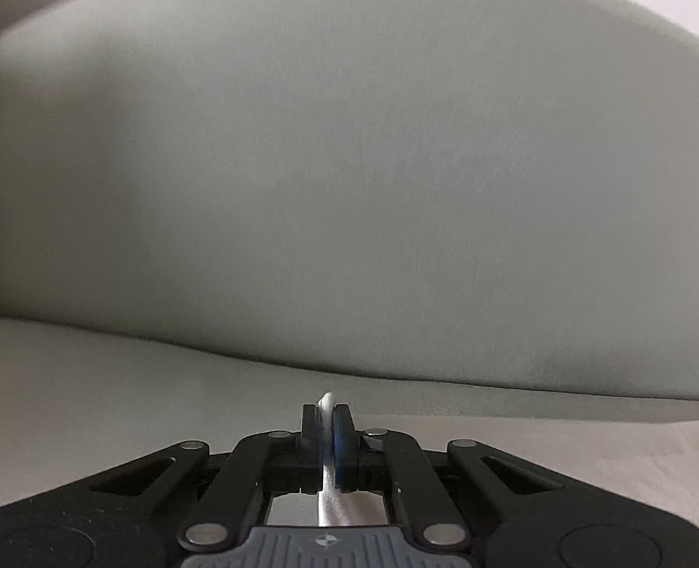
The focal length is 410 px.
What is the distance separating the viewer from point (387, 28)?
21.8 cm

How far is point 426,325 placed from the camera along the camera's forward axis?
10.11 inches

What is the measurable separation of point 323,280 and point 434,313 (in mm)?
74

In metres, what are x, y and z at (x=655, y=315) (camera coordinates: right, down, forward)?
(0.225, 0.017, 0.235)

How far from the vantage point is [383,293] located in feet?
0.839

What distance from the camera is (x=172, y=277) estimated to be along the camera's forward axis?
0.271 m

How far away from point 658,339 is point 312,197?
270 mm

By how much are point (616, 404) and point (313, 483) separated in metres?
0.222

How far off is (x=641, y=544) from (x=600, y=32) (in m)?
0.295

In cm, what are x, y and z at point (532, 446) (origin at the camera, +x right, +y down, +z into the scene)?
(10.3, 8.8, 19.6)

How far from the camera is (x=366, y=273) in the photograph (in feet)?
0.834

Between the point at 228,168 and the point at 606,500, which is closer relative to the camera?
the point at 606,500

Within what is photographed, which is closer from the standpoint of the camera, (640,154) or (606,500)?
(606,500)

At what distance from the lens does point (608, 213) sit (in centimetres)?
22.5

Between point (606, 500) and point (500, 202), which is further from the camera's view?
point (500, 202)

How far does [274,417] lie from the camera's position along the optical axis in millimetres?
210

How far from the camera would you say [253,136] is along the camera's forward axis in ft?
0.795

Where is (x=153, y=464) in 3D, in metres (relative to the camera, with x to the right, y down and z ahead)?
(-0.044, 0.040, 0.078)

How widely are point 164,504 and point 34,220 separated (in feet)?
1.119

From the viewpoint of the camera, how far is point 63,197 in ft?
0.885

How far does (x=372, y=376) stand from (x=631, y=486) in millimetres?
177
